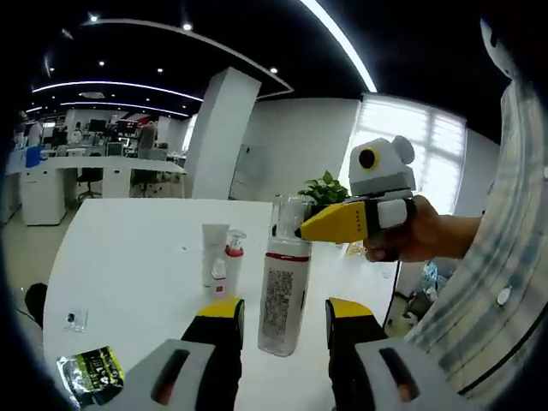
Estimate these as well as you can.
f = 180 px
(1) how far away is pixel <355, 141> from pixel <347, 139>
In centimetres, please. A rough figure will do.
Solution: 13 cm
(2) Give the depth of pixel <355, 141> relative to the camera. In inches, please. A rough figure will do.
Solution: 91 in
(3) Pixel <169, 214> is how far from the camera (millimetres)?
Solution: 731 mm
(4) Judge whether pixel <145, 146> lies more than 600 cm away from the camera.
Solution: no
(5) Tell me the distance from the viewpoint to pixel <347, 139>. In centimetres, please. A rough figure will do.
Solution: 237 cm
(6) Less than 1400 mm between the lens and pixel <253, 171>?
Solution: no
